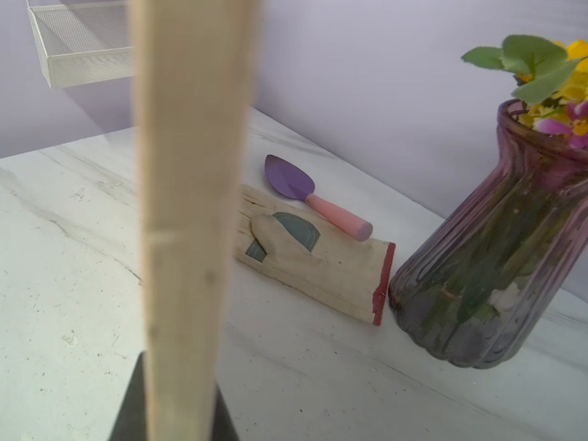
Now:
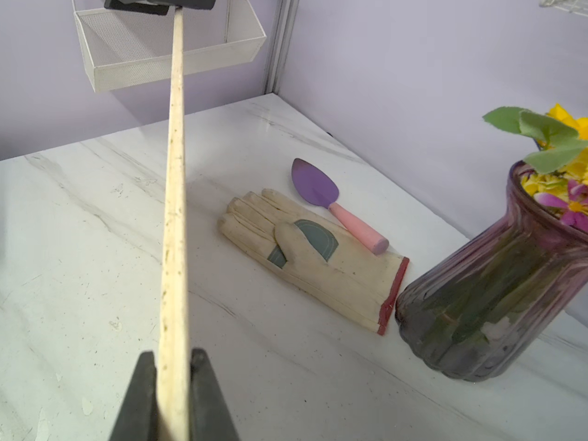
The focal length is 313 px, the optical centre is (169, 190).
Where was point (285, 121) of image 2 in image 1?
[255, 124]
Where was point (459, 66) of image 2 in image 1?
[419, 49]
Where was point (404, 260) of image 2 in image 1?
[390, 245]
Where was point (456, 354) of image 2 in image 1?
[463, 337]
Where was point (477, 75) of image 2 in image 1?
[438, 55]
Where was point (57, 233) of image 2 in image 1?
[5, 242]
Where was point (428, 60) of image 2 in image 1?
[389, 47]
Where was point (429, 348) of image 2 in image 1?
[432, 335]
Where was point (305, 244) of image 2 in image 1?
[285, 235]
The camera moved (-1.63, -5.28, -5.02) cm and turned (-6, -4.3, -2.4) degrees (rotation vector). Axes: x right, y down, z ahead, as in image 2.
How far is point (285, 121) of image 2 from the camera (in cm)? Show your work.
Match in image 1: (255, 124)
Lens distortion: small
Without the rotation = (255, 124) rotated by (6, 4.3, 2.4) degrees = (287, 91)
Parallax in y = 91 - 121 = -30 px
Pixels from centre = 91 - 190 = -99 px
Depth = (focal length * move down - pixels from centre * move ahead) / parallax = (313 * (-5.28) - (-99) * (-5.02)) / (-30) = (-1652.64 - 496.98) / (-30) = -2149.62 / (-30) = 71.7 cm
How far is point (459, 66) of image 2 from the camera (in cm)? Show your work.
Match in image 1: (419, 49)
Lens distortion: small, but non-square pixels can throw off triangulation
Estimated depth ≈ 45.7 cm
